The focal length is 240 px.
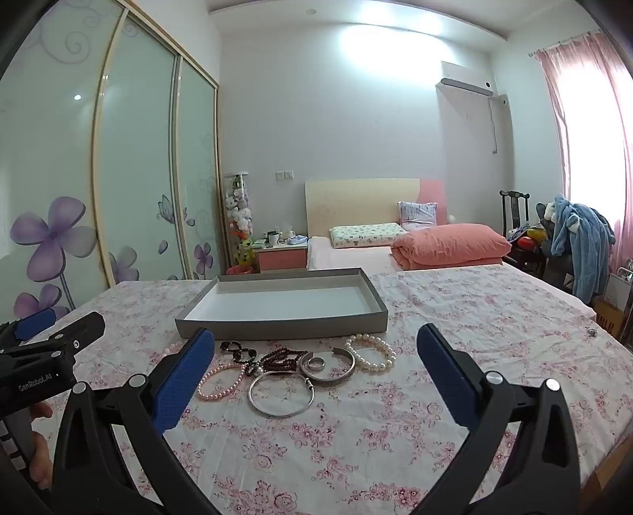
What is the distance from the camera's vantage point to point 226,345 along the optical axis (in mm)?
315

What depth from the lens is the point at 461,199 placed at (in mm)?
2369

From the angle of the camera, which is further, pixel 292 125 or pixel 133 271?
pixel 292 125

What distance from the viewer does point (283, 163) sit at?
229.4cm

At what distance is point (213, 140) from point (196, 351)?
256.2 centimetres

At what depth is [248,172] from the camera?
230.8cm

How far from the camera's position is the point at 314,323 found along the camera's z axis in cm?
32.5

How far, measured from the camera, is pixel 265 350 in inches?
12.29

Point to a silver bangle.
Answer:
[282,394]

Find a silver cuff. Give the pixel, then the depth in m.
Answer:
[328,370], 0.266 m

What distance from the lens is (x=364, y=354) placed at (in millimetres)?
291

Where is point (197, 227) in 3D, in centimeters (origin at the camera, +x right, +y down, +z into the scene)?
(-98.1, -24.2, 184.8)

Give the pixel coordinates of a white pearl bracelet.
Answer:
[372, 353]

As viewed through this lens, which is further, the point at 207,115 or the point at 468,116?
the point at 468,116

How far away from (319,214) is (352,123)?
1009 millimetres

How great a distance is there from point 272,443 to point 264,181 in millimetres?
2403

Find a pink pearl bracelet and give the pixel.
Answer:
(220, 382)

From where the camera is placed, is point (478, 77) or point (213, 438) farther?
point (478, 77)

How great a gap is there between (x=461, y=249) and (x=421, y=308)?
1027 millimetres

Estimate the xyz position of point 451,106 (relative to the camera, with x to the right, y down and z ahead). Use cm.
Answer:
(155.2, -172.6, 209.4)

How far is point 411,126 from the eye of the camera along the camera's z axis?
2183mm

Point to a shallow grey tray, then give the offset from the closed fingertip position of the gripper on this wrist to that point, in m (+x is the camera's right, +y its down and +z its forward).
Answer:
[277,329], offset (-0.055, 0.064, 0.198)

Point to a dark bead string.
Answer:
(277, 357)
